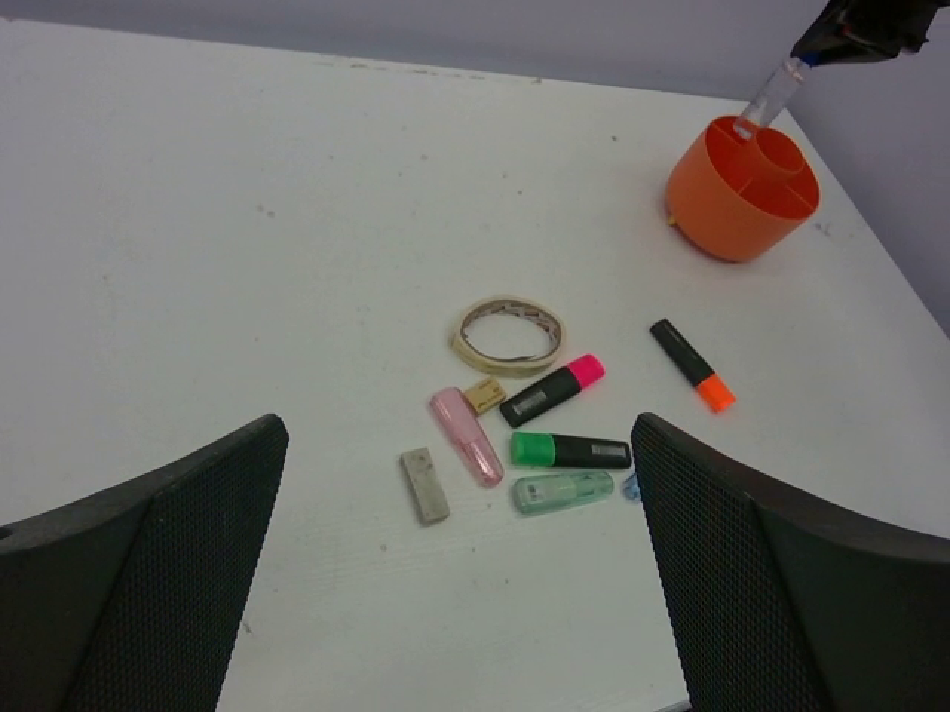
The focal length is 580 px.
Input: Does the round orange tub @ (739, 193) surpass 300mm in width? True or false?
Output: False
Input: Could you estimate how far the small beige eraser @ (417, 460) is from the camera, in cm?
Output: 43.1cm
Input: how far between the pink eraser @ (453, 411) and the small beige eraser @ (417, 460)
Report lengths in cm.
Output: 5.0cm
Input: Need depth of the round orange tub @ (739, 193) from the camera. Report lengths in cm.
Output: 61.6cm
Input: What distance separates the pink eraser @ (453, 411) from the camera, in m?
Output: 0.459m
